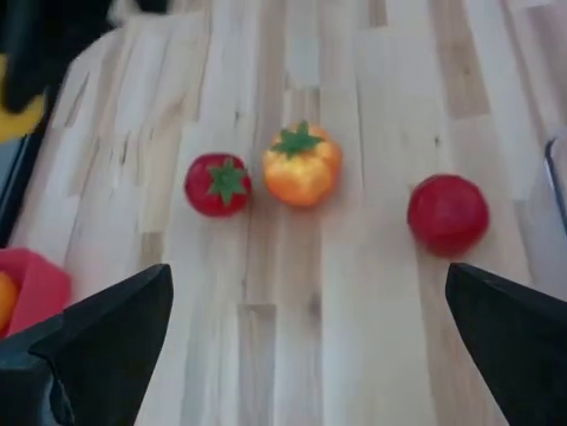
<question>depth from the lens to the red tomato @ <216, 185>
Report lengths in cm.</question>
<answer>36.5cm.</answer>
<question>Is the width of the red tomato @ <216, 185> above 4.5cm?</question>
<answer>Yep.</answer>
